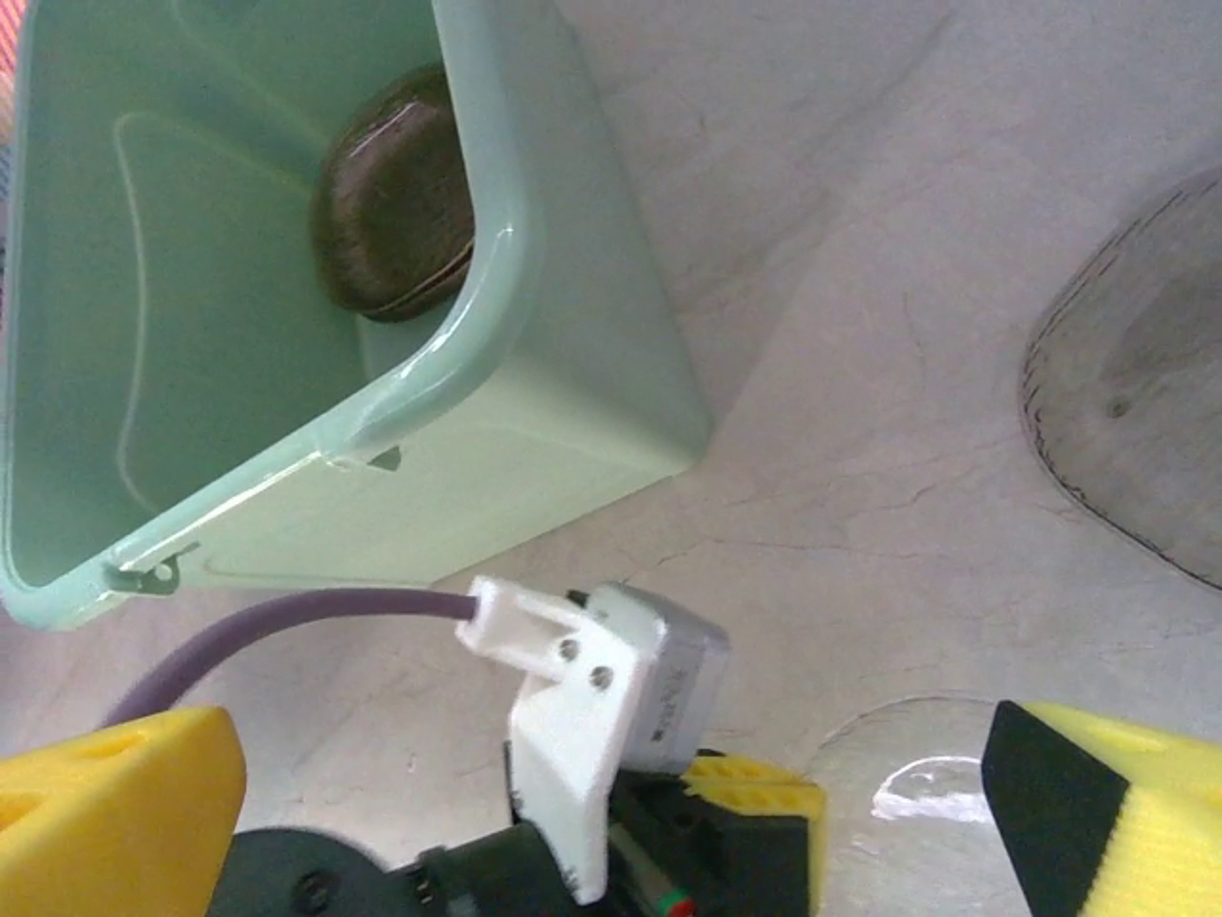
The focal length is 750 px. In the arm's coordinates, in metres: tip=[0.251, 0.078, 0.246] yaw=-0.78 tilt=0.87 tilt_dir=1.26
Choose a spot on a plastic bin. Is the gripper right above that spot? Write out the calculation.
Plastic bin: at (214, 430)
Spot straight below the gripper: (895, 702)
Gap right in the image ≈ -0.282 m
Gap up in the image ≈ 0.126 m
Image right, in the arm's axes = (cos(yaw), sin(yaw)) = (cos(-0.78), sin(-0.78)) = (0.711, -0.703)
Image up, in the arm's axes = (-sin(yaw), cos(yaw)) = (0.703, 0.711)
Move = gap right × image right + gap up × image up = -0.282 × (0.711, -0.703) + 0.126 × (0.703, 0.711) = (-0.112, 0.288) m
Target = tip + move = (0.251, 0.078) + (-0.112, 0.288) = (0.139, 0.366) m
Length of the move = √((-0.112)² + 0.288²) = 0.309 m
Lined up (within 0.02 m)? 0.309 ≥ 0.02, so no
